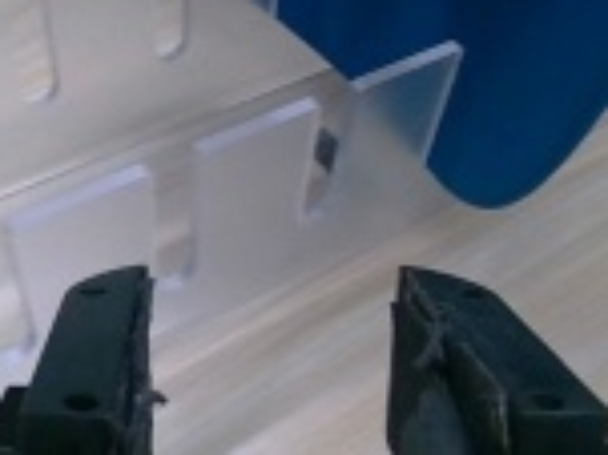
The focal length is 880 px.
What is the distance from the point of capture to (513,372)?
0.276 ft

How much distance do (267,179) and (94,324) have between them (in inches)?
3.81

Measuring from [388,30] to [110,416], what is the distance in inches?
6.52

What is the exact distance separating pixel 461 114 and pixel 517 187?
0.022 meters

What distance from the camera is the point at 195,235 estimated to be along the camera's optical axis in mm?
182

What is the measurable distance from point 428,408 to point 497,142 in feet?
0.382

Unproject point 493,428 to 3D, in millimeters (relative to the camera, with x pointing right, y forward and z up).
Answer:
(17, 81, -19)

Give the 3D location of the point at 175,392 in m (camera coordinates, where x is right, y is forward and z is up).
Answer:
(-0.031, 0.205, -0.040)

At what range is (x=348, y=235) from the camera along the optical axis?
9.03 inches

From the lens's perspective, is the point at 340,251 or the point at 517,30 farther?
the point at 340,251

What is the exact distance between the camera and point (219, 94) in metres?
0.260

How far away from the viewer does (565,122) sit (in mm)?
187

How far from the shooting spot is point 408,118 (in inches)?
8.07

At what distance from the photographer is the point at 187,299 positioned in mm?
200

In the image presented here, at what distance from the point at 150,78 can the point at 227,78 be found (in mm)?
28

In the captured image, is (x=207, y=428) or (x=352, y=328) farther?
(x=352, y=328)

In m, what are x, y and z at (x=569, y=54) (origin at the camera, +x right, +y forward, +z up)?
(0.051, 0.182, 0.034)

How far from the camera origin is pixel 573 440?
7.7cm

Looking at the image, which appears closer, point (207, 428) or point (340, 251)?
point (207, 428)

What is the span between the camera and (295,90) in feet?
0.901

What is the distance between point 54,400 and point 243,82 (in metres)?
0.197
